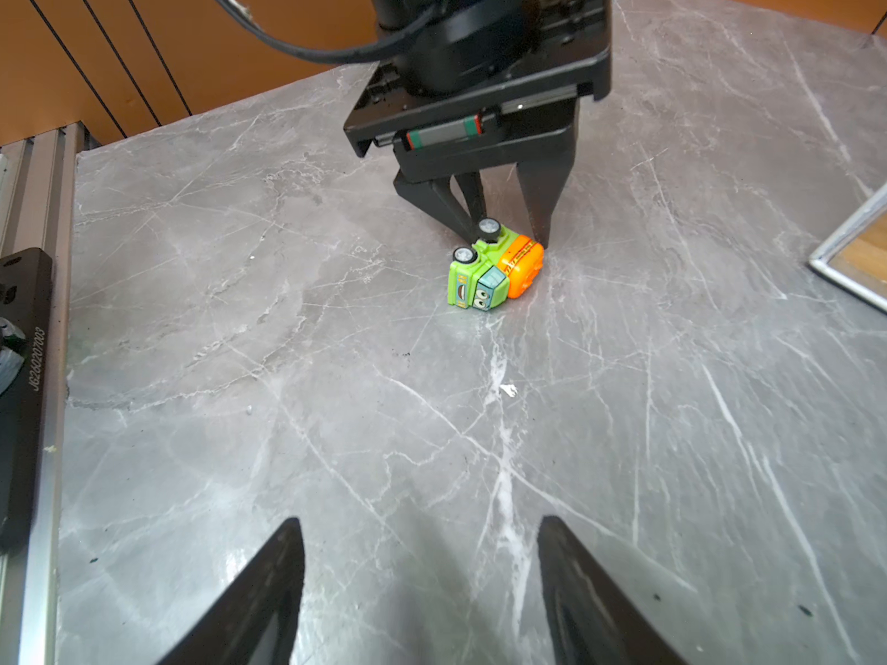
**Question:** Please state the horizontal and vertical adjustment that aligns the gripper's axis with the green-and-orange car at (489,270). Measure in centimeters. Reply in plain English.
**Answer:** Getting the TCP in line with the green-and-orange car at (489,270) takes 4 cm right and 2 cm up.

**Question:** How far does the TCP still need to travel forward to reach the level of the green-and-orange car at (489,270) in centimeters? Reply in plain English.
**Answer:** Along the gripper's pointing direction, the green-and-orange car at (489,270) lies ahead of the fingertips by 12 cm.

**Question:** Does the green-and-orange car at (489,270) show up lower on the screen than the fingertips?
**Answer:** No.

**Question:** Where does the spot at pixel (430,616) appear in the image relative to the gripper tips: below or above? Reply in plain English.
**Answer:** In the image, the spot at pixel (430,616) is below the gripper tips.

